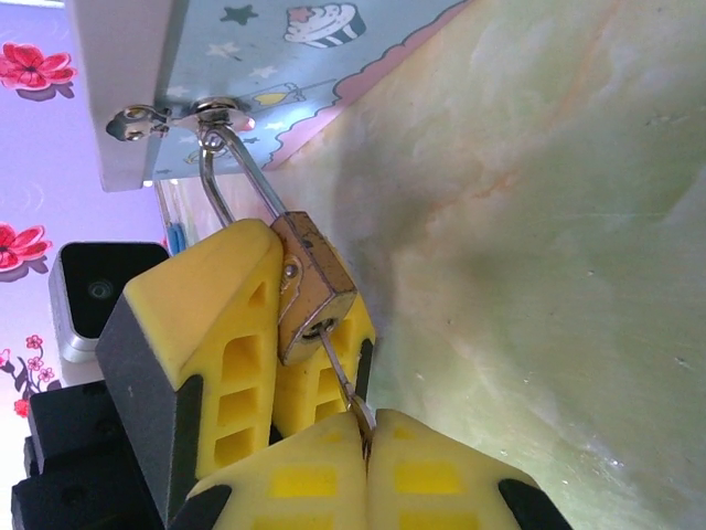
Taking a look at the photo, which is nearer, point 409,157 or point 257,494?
point 257,494

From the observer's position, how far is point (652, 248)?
6.8 cm

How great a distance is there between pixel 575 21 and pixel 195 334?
93mm

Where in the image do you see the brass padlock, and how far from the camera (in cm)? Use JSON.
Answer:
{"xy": [312, 293], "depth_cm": 9.5}

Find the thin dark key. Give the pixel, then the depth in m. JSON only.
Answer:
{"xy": [340, 370], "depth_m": 0.111}

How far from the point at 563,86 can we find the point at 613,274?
35 mm

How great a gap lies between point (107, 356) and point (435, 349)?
9.1cm

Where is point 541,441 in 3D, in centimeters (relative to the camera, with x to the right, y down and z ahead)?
(4.1, 3.9, 9.5)

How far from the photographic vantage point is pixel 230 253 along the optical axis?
0.100 metres

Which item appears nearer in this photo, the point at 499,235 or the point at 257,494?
the point at 257,494

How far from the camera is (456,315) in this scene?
11.3 cm

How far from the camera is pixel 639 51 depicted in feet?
0.213

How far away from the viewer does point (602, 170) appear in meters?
0.073

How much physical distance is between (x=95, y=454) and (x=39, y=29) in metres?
0.794

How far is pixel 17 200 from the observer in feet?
2.059

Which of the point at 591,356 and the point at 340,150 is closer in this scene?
the point at 591,356

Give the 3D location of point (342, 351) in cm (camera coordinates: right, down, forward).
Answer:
(-0.4, 2.4, 12.2)

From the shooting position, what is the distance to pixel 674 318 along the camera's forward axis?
0.221 ft

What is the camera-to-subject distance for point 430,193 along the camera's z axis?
113 millimetres
